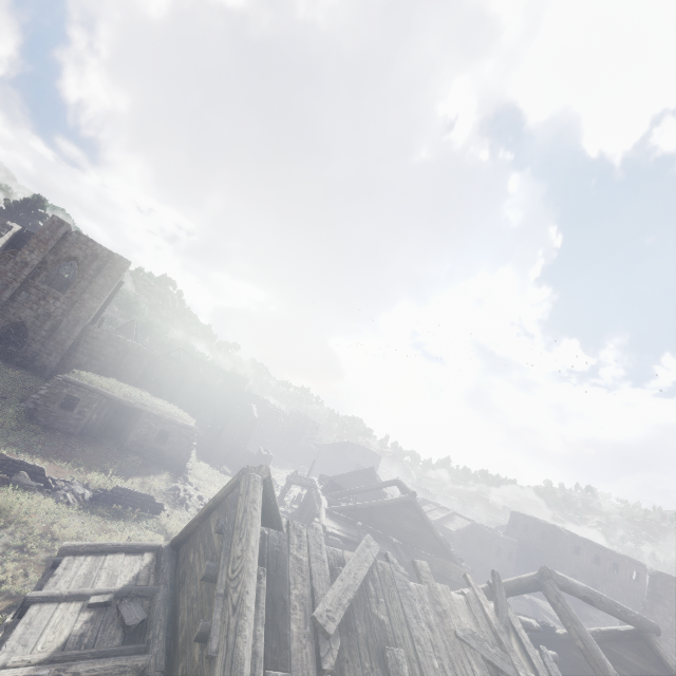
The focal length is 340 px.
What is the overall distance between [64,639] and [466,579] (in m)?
7.97

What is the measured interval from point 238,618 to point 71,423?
68.1 ft

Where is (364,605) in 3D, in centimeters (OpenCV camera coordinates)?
(47, 464, 586)

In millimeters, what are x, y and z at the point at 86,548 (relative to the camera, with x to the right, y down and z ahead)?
(-6422, 5372, 8617)

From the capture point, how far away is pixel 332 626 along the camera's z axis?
16.5 feet

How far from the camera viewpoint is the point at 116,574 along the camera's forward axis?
7.83 metres

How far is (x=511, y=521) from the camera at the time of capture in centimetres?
4262

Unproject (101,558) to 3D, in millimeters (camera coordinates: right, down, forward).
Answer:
(-5926, 5528, 8484)

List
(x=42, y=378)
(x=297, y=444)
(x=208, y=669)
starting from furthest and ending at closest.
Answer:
(x=297, y=444), (x=42, y=378), (x=208, y=669)

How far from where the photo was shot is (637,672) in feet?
34.6

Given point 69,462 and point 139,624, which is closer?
point 139,624

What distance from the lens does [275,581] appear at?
5.34 m

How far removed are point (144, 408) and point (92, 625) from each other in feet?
57.3

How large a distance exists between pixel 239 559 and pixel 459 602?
513 cm

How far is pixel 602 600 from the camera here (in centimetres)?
1021

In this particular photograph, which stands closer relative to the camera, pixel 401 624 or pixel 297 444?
pixel 401 624

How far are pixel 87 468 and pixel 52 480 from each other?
257 centimetres

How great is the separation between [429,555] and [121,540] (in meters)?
15.5

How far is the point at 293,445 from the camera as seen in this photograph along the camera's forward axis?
7512 centimetres

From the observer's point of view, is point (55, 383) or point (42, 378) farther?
point (42, 378)

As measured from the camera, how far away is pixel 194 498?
1942 centimetres

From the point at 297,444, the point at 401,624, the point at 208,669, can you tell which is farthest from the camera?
the point at 297,444

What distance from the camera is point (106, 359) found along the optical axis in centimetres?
2748
